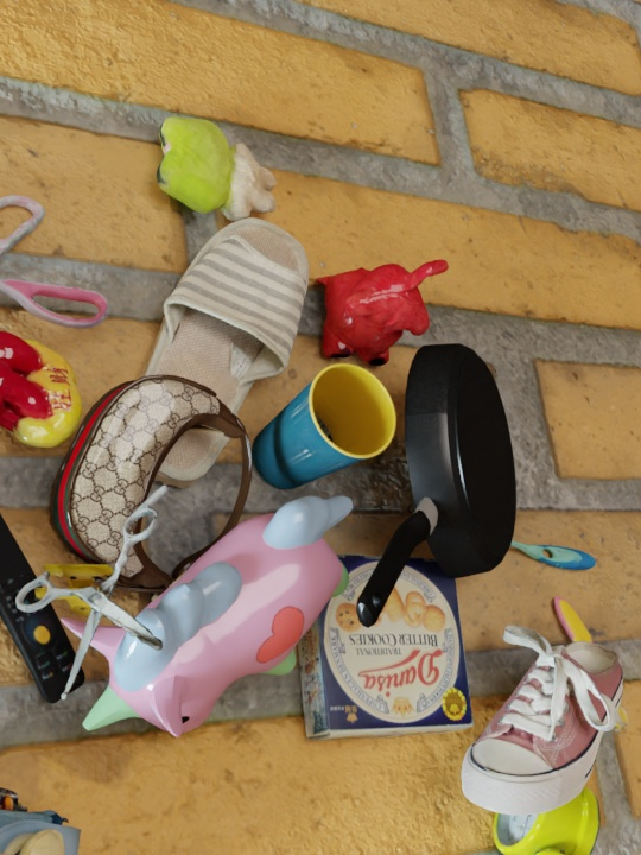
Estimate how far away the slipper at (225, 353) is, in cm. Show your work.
Edges: (305, 252), (157, 477)
True size parallel to the image plane ≈ 22.6 cm
Size in the image = √((305 - 157)² + (477 - 252)²) = 269 px
Focal length ≈ 1090 px
Depth = focal length · true size / size in the image = 1090 · 22.6 / 269 = 91.6 cm
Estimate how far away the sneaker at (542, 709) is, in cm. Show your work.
Edges: (572, 643), (516, 815)
True size parallel to the image plane ≈ 15.1 cm
Size in the image = √((572 - 516)² + (815 - 643)²) = 181 px
Depth = focal length · true size / size in the image = 1090 · 15.1 / 181 = 90.9 cm
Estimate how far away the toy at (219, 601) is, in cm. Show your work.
Edges: (91, 709), (348, 515)
True size parallel to the image plane ≈ 22.9 cm
Size in the image = √((348 - 91)² + (709 - 515)²) = 322 px
Depth = focal length · true size / size in the image = 1090 · 22.9 / 322 = 77.5 cm
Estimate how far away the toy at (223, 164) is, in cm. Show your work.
Edges: (156, 178), (274, 178)
True size parallel to the image plane ≈ 10.6 cm
Size in the image = 274 - 156 = 118 px
Depth = focal length · true size / size in the image = 1090 · 10.6 / 118 = 97.9 cm
